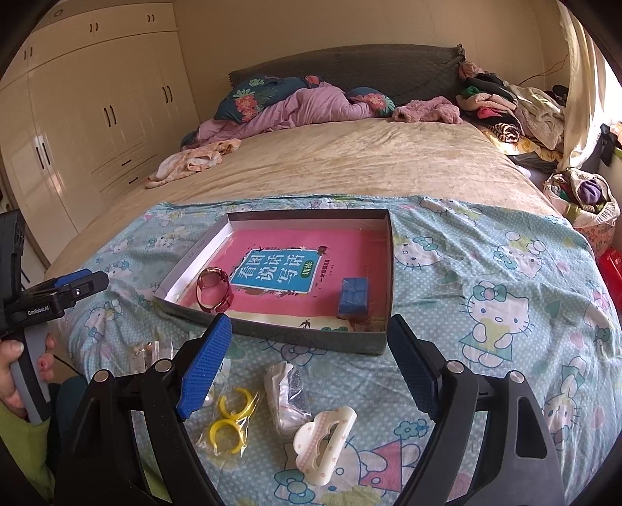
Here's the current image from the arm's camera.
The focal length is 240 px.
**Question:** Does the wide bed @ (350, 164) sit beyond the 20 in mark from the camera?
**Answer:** Yes.

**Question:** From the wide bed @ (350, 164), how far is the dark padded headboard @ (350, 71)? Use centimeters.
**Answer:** About 152 cm.

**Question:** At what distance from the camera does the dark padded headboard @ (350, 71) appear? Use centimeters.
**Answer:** About 149 cm.

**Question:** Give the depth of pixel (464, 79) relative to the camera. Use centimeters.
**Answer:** About 113 cm.

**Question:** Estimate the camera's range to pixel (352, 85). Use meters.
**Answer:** About 1.55 m.

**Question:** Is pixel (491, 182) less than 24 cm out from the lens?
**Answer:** No.

